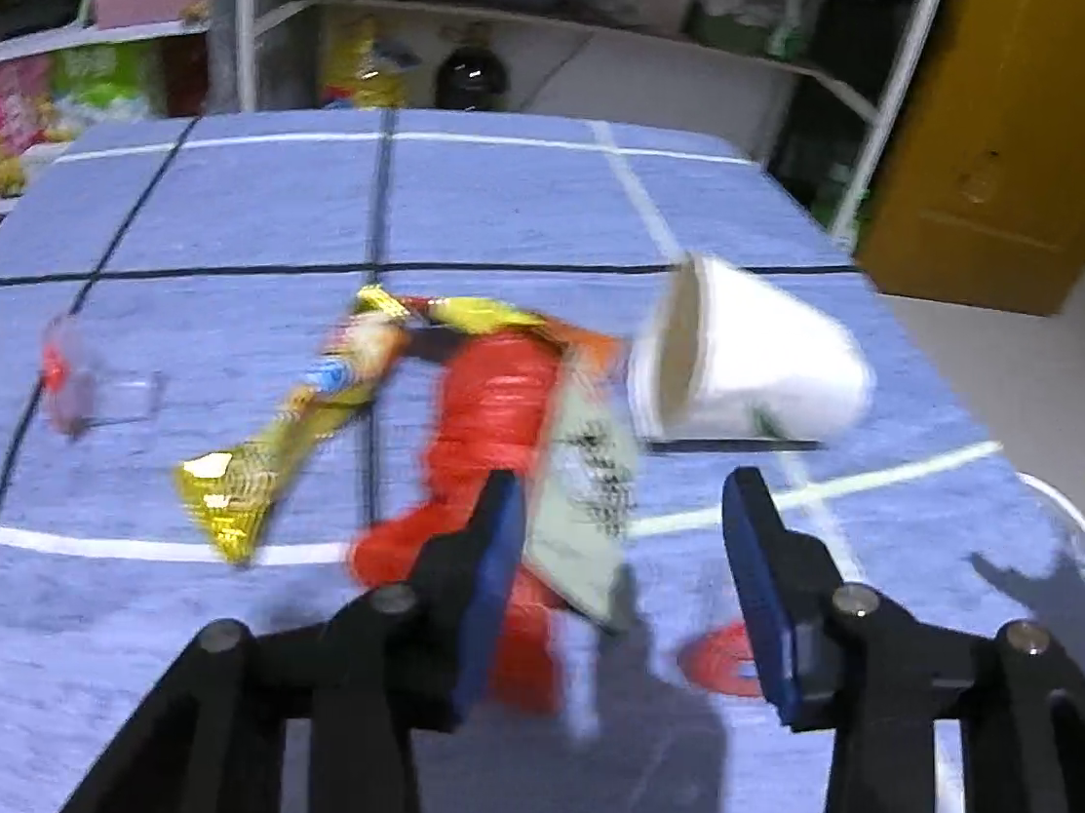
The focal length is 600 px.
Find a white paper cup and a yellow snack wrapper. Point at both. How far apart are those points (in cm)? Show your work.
White paper cup: at (734, 356), depth ≈ 20.6 cm
Yellow snack wrapper: at (230, 487), depth ≈ 15.2 cm
Offset in the image plane ≈ 16.5 cm
Depth offset = 20.6 - 15.2 = 5.4 cm
Straight-line distance = sqrt(offset in the image plane^2 + depth offset^2) = sqrt(16.5^2 + 5.4^2) = 17.4 cm
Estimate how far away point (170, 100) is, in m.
0.793
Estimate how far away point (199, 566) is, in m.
0.147
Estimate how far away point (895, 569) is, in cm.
21.0
